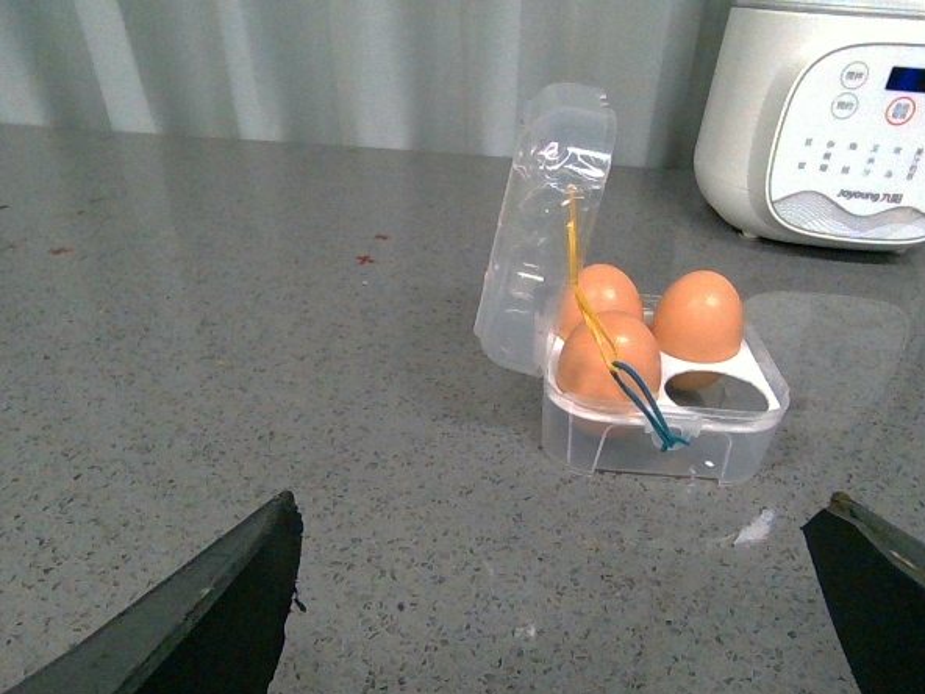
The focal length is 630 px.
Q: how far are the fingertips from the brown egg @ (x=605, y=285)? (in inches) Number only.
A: 7.4
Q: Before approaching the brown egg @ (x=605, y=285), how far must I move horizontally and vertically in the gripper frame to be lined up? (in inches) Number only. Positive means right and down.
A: 1.5, 1.2
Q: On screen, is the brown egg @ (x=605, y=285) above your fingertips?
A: yes
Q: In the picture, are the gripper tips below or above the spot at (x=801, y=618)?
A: above
